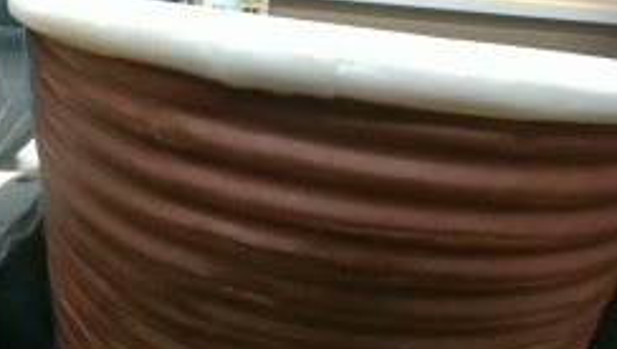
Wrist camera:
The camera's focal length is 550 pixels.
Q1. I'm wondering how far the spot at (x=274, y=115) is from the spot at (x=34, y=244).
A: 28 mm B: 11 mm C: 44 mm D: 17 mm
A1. C: 44 mm

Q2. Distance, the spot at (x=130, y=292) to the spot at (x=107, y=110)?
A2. 19 mm

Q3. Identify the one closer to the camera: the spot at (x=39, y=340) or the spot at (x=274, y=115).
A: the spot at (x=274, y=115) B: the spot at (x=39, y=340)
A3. A: the spot at (x=274, y=115)

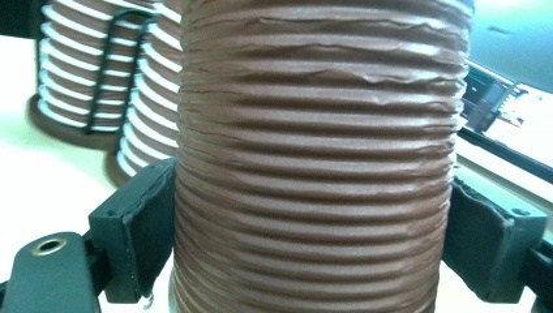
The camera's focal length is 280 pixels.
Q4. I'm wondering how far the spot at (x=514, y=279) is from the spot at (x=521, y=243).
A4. 10 mm

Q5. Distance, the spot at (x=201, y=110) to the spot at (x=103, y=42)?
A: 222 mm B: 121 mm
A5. A: 222 mm

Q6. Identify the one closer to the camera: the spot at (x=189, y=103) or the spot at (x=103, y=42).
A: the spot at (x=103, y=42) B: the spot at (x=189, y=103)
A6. B: the spot at (x=189, y=103)

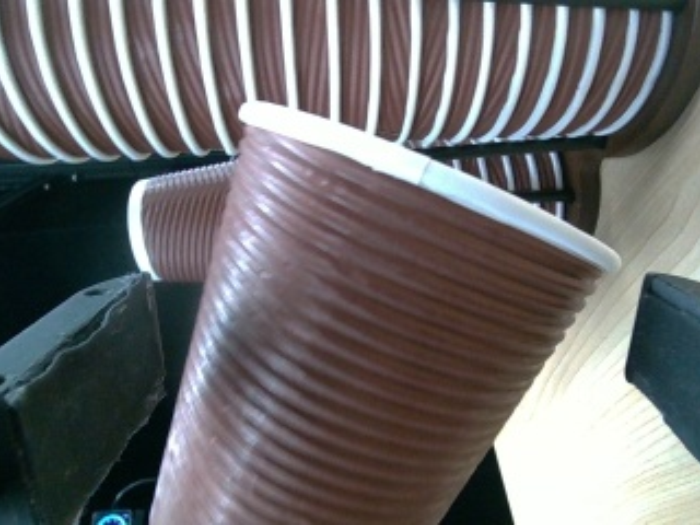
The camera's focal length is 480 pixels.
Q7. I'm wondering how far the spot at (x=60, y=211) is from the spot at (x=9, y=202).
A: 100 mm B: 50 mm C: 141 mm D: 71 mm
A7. C: 141 mm

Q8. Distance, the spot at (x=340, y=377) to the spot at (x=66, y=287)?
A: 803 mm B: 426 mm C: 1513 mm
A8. C: 1513 mm

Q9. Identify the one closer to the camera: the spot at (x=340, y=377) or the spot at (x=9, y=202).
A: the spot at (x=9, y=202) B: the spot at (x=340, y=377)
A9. B: the spot at (x=340, y=377)

